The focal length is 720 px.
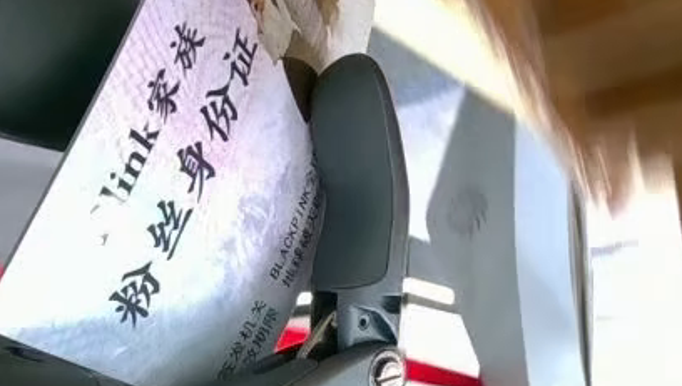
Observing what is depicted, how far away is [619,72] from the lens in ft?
0.472

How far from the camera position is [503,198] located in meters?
1.350

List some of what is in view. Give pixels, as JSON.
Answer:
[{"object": "ID card", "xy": [193, 139]}]

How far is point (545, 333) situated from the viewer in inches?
51.00

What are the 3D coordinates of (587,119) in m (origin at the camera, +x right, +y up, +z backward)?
(0.051, 0.015, -0.151)

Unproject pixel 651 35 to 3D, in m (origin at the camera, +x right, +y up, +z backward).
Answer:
(0.056, 0.028, -0.132)

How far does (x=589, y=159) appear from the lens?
153 millimetres

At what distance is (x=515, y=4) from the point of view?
0.139 metres

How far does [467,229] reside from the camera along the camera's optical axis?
1383 millimetres

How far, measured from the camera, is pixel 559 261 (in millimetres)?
1406

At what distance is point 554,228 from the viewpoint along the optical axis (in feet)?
4.670
